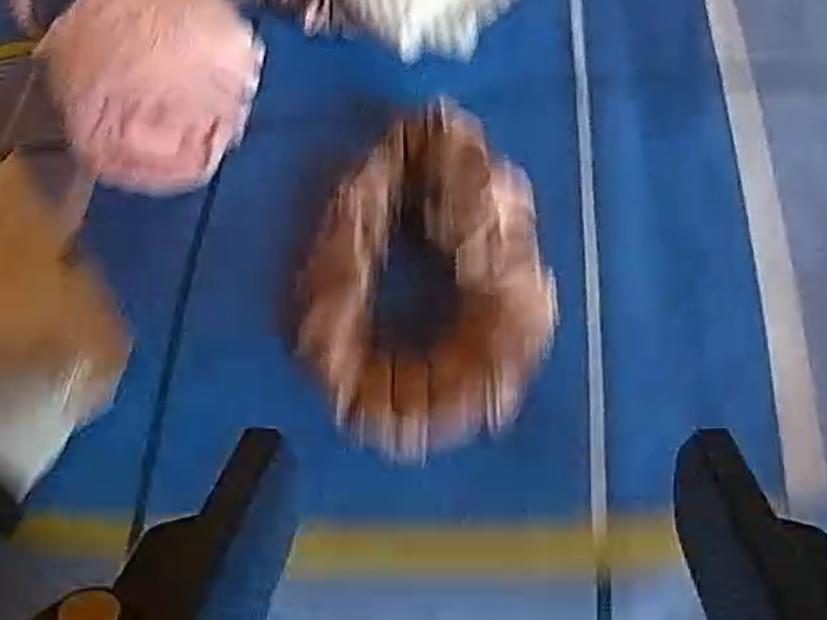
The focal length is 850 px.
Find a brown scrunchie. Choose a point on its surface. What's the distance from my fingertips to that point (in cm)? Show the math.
Where the fingertips would meet: at (492, 452), depth ~ 12.9 cm
Brown scrunchie: at (428, 275), depth ~ 18.2 cm
Ahead = object depth - fingertip depth = 18.2 - 12.9 = 5.3 cm
Right of the fingertips ~ -1.3 cm
Down from the fingertips ~ -2.4 cm
Distance = sqrt(ahead**2 + right**2 + down**2) = sqrt(5.3**2 + (-1.3)**2 + (-2.4)**2) = 6.0 cm
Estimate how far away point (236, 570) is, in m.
0.088
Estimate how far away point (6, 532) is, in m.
0.154
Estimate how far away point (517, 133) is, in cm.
20.1
